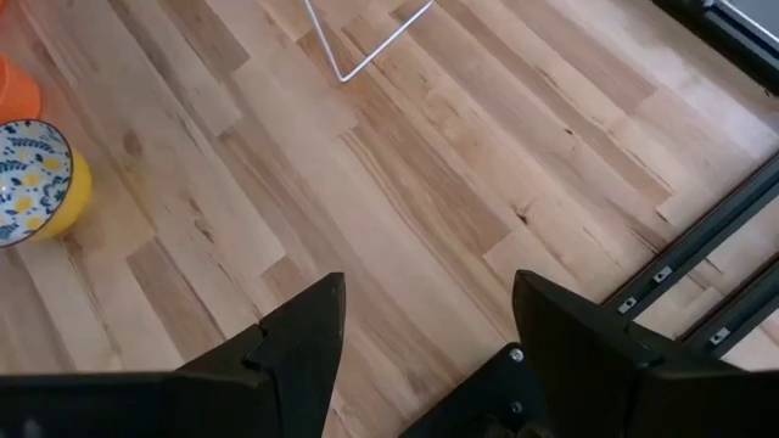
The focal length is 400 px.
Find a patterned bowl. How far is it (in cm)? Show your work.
Pixel: (44, 170)
Opposite edges: (45, 123), (45, 237)
Apparent size = 237 − 123 = 114 px
Actual size ≈ 10.8 cm
Depth = focal length × actual size ÷ apparent size = 400 × 10.8 ÷ 114 = 37.9 cm
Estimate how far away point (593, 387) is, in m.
0.070
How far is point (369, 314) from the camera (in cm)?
33.8
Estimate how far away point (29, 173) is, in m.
0.393
